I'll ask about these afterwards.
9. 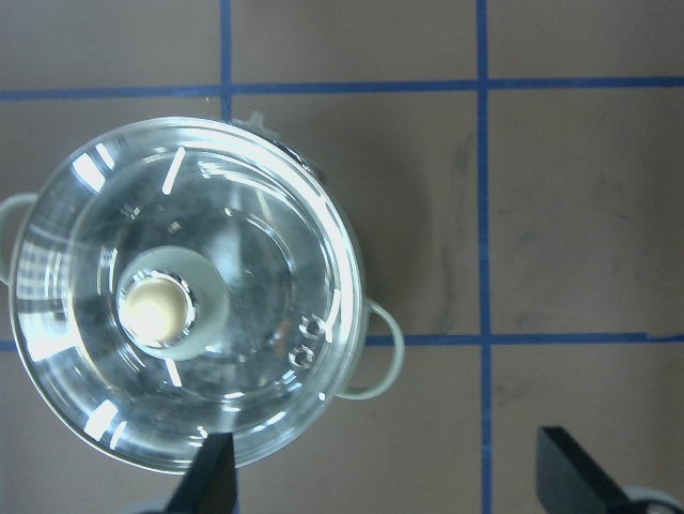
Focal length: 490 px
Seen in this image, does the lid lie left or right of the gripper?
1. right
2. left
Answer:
2
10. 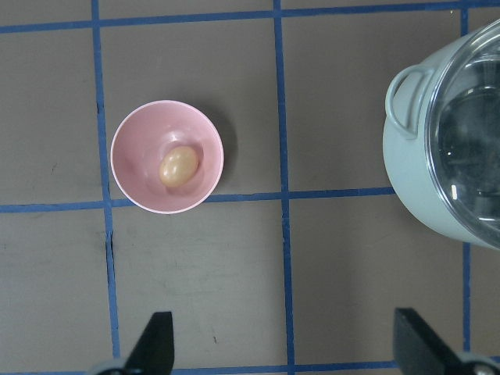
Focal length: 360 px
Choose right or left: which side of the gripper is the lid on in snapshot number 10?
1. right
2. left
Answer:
1
